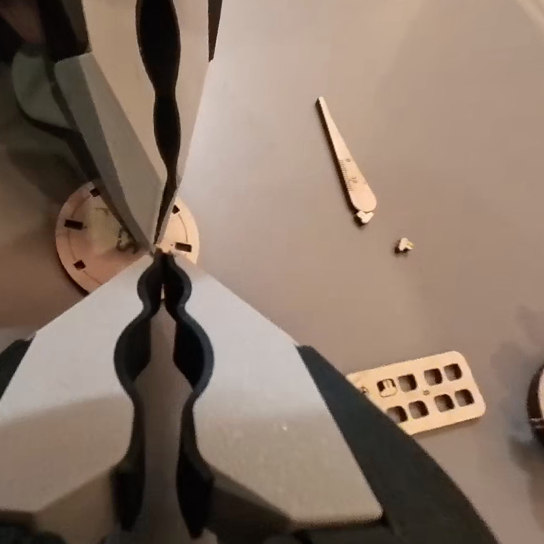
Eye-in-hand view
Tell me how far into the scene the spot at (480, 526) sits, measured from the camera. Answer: Approximately 70 millimetres
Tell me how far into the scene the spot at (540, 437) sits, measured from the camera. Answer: Approximately 201 millimetres
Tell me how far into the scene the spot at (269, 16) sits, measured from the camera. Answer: Approximately 243 millimetres
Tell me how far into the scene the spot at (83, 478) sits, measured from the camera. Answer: Approximately 62 millimetres
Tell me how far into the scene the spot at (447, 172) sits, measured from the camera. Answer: Approximately 243 millimetres
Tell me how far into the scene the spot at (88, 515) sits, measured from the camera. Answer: Approximately 62 millimetres
